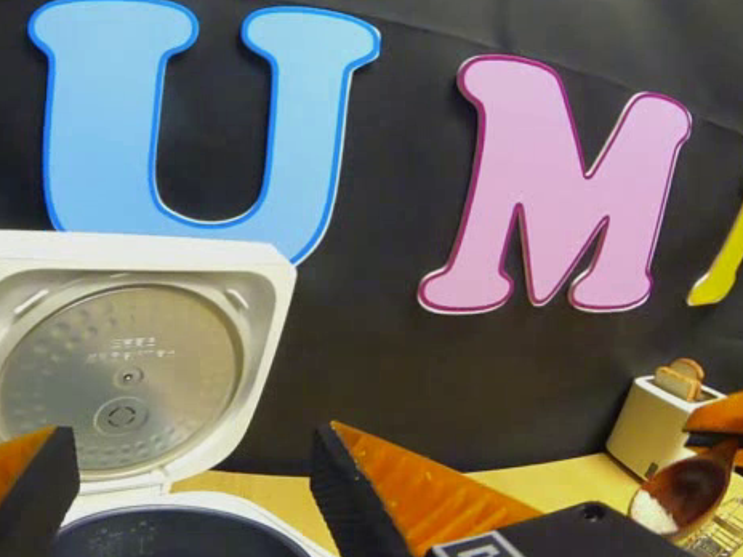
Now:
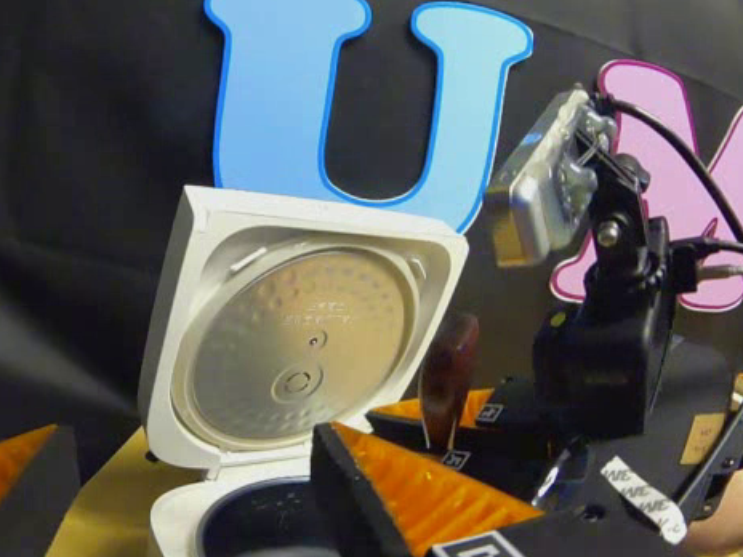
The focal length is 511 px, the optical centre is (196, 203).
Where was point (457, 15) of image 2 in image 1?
[293, 20]
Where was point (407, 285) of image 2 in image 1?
[226, 315]
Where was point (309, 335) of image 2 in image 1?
[121, 371]
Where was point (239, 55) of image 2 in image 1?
[64, 78]
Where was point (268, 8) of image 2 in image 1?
[91, 28]
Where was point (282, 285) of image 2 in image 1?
[76, 325]
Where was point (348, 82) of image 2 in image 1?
[177, 99]
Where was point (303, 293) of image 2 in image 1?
[103, 332]
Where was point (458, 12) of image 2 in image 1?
[295, 16]
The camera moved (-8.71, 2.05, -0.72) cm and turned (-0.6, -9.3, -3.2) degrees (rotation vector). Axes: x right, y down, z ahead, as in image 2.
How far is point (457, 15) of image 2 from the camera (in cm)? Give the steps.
Same point in image 1: (293, 20)
Lens distortion: too large to triangulate
Estimated depth ≈ 44.0 cm
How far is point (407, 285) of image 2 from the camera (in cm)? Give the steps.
Same point in image 1: (226, 315)
Lens distortion: too large to triangulate
Estimated depth ≈ 37.1 cm
